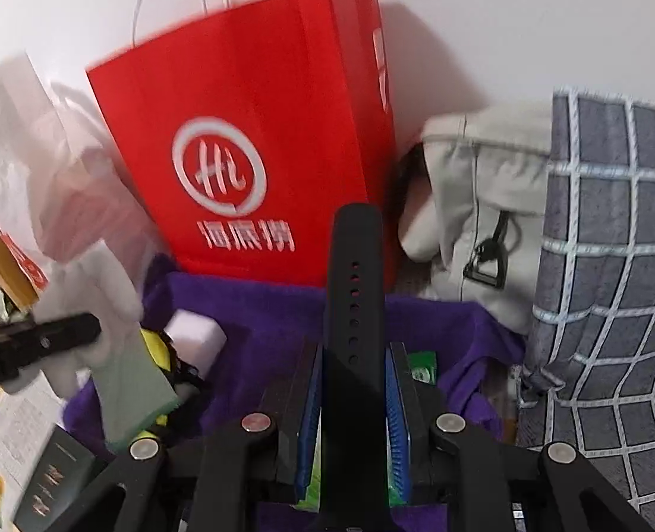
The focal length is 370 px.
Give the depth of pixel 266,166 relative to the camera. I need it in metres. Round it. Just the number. 0.26
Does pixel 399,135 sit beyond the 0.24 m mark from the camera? Yes.
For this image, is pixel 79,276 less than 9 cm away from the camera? No.
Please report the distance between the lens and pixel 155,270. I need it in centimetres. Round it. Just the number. 38
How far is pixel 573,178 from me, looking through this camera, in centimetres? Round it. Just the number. 15
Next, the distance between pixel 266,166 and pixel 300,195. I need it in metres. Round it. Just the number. 0.03
